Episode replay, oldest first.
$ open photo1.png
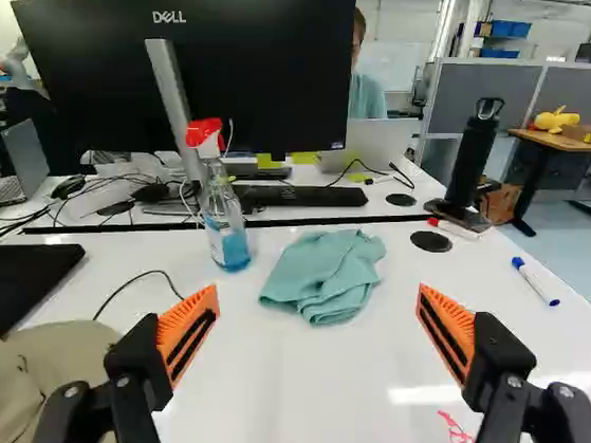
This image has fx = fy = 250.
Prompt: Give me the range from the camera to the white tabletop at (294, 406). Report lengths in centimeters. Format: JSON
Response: {"answer_cm": 27.5}

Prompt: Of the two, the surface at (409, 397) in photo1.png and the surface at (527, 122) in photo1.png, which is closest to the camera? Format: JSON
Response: {"answer": "surface at (409, 397) in photo1.png"}

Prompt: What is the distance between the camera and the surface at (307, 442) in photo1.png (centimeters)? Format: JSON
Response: {"answer_cm": 24.4}

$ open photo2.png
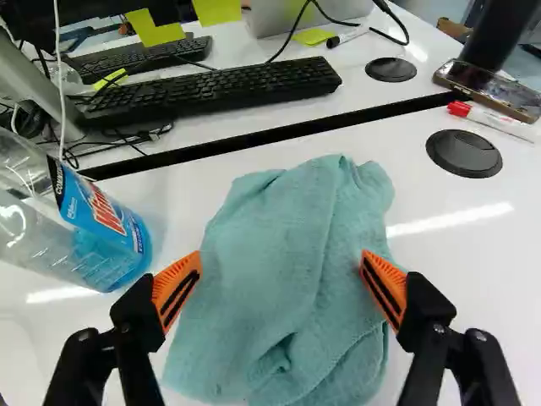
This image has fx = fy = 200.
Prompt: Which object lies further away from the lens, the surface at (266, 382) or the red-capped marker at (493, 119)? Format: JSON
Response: {"answer": "red-capped marker at (493, 119)"}

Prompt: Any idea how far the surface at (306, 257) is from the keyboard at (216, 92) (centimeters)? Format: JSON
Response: {"answer_cm": 31.3}

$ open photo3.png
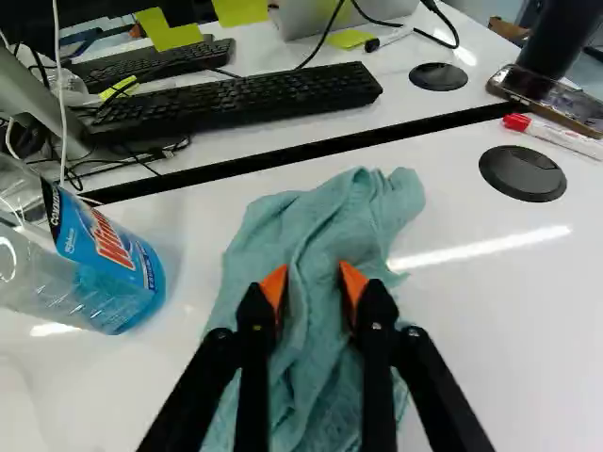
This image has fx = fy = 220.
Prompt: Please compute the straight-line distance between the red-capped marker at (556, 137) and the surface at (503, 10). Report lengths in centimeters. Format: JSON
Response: {"answer_cm": 227.6}

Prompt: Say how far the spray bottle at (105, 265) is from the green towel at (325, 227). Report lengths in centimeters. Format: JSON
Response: {"answer_cm": 16.8}

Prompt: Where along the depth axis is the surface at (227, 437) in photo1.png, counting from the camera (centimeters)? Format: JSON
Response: {"answer_cm": 25.2}

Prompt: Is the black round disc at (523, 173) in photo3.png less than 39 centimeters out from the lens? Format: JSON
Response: {"answer": true}

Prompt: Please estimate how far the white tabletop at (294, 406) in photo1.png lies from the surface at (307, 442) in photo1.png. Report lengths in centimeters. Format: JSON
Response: {"answer_cm": 3.8}

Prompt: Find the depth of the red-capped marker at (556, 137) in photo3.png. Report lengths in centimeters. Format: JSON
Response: {"answer_cm": 26.5}

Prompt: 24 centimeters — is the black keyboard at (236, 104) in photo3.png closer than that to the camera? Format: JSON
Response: {"answer": false}

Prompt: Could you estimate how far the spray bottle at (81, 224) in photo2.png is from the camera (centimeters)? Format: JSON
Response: {"answer_cm": 14.9}

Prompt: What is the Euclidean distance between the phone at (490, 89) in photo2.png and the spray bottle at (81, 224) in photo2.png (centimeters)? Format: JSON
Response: {"answer_cm": 54.3}

